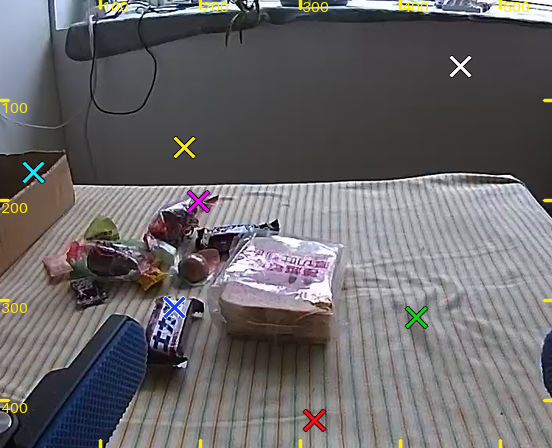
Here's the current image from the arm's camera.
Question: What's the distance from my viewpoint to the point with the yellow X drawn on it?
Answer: From the viewpoint of this photo, the point with the yellow X drawn on it is 0.964 meters away.

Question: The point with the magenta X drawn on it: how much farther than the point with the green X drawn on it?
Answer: The difference in camera distance, the point with the magenta X drawn on it minus the point with the green X drawn on it, is 0.132 meters.

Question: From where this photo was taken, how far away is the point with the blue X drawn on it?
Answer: Measured from the camera, the point with the blue X drawn on it is 0.350 meters away.

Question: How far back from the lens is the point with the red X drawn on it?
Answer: Relative to the camera, the point with the red X drawn on it sits at a depth of 0.272 meters.

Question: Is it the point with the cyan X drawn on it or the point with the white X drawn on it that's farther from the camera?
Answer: Ranking the point with the cyan X drawn on it and the point with the white X drawn on it by depth, the farther comes out as the point with the white X drawn on it.

